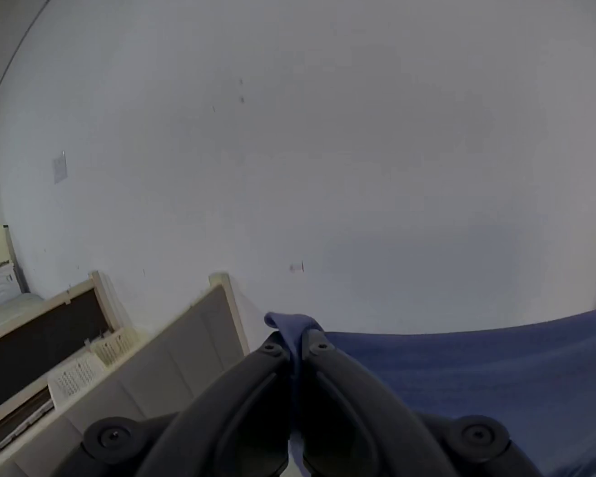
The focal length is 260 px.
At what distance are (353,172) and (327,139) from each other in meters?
0.110

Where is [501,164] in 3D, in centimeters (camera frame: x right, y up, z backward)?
(54.0, 18.8, -52.8)

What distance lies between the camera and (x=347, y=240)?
2.346 ft

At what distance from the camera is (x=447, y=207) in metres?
0.609

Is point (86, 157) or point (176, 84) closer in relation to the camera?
point (176, 84)

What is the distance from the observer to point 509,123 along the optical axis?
485 millimetres

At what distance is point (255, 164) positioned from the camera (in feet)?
2.359

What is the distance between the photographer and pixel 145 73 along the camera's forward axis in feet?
2.354

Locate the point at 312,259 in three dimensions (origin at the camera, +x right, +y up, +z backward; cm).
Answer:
(4.2, -6.1, -76.3)

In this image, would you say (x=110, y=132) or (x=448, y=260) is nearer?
(x=448, y=260)

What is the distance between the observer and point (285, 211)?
0.739 meters

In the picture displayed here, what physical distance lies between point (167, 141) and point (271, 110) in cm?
39.6

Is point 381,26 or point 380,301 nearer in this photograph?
point 381,26

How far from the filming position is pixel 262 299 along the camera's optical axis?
860mm

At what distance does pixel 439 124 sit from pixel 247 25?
617mm

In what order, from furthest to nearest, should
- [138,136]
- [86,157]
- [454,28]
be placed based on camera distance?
[86,157]
[138,136]
[454,28]

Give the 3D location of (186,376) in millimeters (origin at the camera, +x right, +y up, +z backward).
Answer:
(-299, -380, -600)

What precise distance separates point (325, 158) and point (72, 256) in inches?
63.03

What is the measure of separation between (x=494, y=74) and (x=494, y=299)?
650 millimetres

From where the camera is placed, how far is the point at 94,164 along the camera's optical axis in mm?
916

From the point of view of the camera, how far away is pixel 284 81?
620 millimetres

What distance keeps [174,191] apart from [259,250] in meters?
0.368

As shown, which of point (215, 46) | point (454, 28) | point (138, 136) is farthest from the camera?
point (138, 136)
